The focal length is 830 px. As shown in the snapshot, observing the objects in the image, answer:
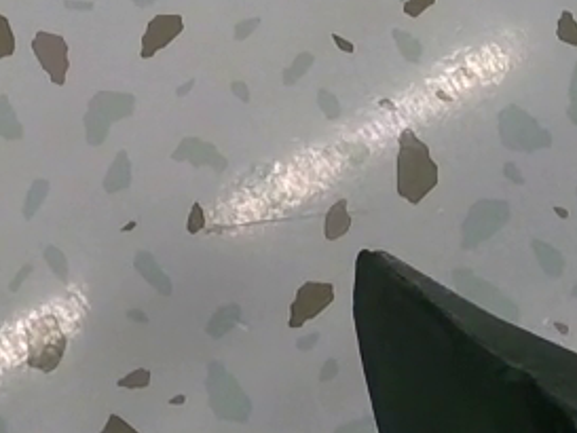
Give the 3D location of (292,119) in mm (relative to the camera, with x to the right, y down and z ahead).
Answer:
(1, -34, 291)

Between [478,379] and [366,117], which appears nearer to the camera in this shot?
[478,379]

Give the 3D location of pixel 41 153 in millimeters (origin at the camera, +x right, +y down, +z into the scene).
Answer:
(-88, -22, 283)

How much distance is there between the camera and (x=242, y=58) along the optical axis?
291mm

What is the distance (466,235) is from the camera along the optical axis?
29.4cm

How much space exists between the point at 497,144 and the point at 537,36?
0.041 meters

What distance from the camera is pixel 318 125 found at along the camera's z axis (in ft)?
0.958

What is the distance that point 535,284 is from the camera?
295mm

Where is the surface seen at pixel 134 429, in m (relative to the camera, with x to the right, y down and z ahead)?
(-0.052, 0.072, 0.281)

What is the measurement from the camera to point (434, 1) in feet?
0.977

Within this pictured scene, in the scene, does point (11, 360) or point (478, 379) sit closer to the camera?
point (478, 379)

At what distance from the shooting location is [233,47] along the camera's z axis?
0.954 feet

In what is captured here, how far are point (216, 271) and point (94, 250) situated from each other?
0.043 m

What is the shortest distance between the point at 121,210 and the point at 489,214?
126mm

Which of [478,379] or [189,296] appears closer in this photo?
[478,379]

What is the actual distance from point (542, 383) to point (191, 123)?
0.690 feet

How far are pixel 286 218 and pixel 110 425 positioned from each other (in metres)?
0.092

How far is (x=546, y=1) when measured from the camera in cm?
30.1

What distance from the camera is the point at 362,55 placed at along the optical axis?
11.60 inches

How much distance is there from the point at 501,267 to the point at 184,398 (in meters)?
0.116

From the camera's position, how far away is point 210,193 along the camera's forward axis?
287 millimetres
